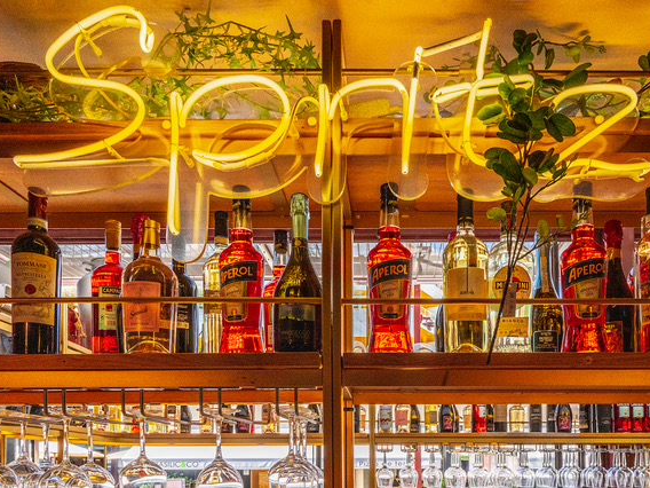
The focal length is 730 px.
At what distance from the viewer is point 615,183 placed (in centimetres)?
140

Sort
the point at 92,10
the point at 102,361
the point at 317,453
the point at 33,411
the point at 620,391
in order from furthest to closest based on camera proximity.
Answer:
the point at 317,453
the point at 33,411
the point at 92,10
the point at 620,391
the point at 102,361

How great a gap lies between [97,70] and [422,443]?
5.05ft

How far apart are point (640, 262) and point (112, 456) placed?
252 cm

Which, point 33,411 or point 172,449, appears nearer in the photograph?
point 33,411

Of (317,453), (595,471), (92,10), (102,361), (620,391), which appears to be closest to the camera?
(102,361)

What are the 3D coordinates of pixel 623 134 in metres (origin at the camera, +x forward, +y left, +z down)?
(1.35, -0.54, -0.20)

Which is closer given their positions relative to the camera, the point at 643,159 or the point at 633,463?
the point at 643,159

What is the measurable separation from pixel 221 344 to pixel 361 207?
449mm

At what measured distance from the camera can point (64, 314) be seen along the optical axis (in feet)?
5.08

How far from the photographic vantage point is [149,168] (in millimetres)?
1410

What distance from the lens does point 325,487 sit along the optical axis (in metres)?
1.23

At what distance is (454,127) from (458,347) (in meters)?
0.49

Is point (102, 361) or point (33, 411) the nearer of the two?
point (102, 361)

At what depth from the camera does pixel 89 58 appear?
6.54 ft

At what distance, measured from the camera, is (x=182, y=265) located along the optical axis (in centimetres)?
185

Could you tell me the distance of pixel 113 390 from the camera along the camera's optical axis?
1.52 metres

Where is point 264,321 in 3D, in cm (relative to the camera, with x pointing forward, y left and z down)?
(170, 14, 18)

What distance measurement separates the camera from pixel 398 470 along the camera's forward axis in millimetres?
2972

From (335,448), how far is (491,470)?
5.61 ft

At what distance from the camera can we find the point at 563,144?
4.53 ft

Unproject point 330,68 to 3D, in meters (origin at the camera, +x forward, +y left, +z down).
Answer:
(1.39, -0.01, -0.33)

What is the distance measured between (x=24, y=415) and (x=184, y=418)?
4.48 ft
